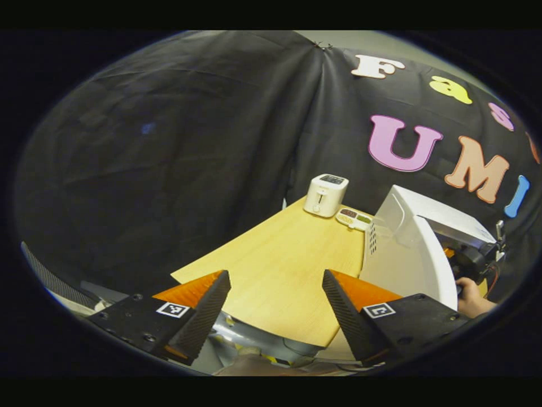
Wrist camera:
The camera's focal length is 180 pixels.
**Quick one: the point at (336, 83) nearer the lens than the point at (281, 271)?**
No.

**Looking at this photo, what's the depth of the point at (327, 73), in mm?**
613

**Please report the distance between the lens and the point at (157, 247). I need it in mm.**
519

